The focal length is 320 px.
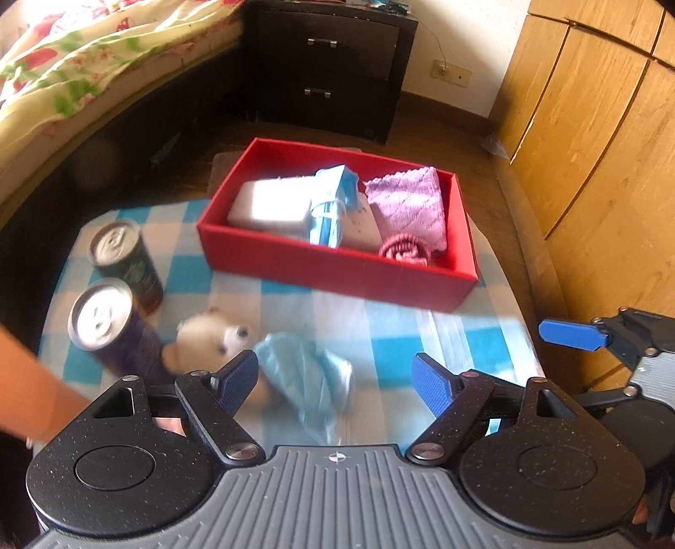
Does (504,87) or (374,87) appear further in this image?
(504,87)

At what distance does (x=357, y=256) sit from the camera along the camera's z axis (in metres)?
0.29

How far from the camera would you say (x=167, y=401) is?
0.08 meters

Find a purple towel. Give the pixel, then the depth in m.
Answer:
(407, 203), 0.408 m

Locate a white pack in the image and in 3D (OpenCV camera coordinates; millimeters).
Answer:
(270, 205), at (-72, -87, 331)

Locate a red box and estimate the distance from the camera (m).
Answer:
[338,270], 0.312 m

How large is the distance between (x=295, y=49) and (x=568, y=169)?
0.89 meters

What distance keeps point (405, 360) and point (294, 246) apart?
15.7 centimetres

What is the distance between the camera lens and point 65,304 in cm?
27.6

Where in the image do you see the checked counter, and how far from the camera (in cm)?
(401, 338), 32.3 cm

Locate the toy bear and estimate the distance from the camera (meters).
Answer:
(211, 338), 0.239 meters

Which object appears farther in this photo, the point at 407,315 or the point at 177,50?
the point at 177,50

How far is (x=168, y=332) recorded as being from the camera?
0.948ft

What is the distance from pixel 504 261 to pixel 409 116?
0.84m

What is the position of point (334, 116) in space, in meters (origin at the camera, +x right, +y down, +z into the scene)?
(-0.008, -0.595, 1.004)

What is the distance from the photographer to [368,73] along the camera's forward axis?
84.8 cm

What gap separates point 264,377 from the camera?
0.23 metres

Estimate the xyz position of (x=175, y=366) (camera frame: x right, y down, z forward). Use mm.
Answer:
(-130, 65, 225)

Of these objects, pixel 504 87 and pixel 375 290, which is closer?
pixel 375 290

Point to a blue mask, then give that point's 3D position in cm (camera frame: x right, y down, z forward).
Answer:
[333, 203], at (-0.3, -8.3, 31.3)

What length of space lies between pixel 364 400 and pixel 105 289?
23.9 cm

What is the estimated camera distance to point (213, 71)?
72.1 centimetres

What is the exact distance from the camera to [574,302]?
1.794 ft
